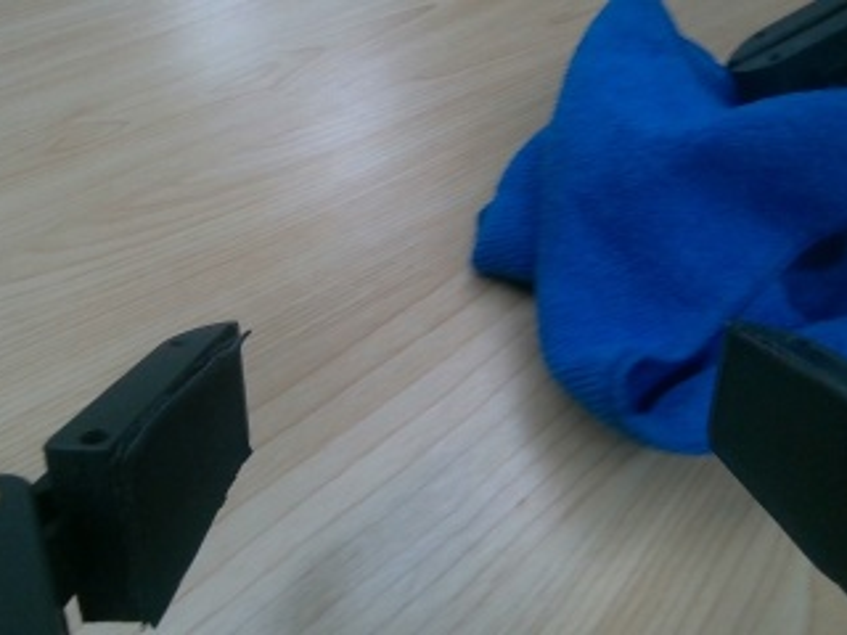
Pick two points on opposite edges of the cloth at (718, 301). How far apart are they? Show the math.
True size ≈ 9.8 cm
Edges: (637, 441), (842, 89)
Size in pixels = √((842 − 637)² + (441 − 89)²) = 407 px
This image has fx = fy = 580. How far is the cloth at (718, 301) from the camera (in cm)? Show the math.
Depth = focal length × true size / size in pixels = 580 × 9.8 / 407 = 14.0 cm
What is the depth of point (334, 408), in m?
0.161
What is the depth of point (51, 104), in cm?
24.6
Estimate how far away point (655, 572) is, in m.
0.136
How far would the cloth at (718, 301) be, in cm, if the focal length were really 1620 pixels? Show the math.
Depth = focal length × true size / size in pixels = 1620 × 9.8 / 407 = 39.0 cm
